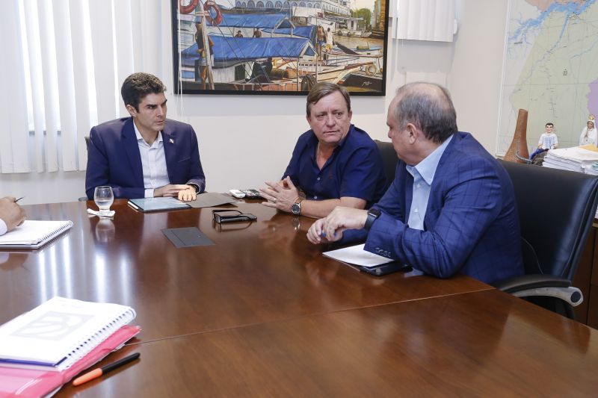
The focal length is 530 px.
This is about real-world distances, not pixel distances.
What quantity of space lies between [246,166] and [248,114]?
1.28 feet

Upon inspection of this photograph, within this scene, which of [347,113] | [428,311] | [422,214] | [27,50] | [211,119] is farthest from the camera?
[211,119]

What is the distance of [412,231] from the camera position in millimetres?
1491

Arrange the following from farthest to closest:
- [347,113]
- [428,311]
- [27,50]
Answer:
1. [27,50]
2. [347,113]
3. [428,311]

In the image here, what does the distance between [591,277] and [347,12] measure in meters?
2.57

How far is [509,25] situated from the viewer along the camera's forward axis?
389 centimetres

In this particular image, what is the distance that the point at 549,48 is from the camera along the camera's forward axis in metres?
3.51

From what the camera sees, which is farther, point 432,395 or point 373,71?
point 373,71

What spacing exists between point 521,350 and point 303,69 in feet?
10.6

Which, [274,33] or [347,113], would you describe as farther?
[274,33]

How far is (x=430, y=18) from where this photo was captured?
4352mm

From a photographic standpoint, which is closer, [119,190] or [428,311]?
[428,311]

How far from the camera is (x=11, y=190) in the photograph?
3.33m

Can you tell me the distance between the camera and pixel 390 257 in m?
1.55

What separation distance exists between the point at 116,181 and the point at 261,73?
143 cm

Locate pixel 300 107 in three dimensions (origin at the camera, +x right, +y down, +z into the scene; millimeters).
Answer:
(14, -702, 4047)

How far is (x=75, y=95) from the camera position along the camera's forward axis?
3.34m

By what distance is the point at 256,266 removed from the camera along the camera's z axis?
59.1 inches

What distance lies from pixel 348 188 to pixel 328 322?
4.19 ft

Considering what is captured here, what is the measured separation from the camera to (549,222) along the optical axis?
1.73 metres

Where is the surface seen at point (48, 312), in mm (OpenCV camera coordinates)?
(-502, 227, 1053)

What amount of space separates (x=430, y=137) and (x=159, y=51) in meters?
2.44

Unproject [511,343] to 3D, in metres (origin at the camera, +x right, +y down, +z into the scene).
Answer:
(0.42, 0.28, 1.04)
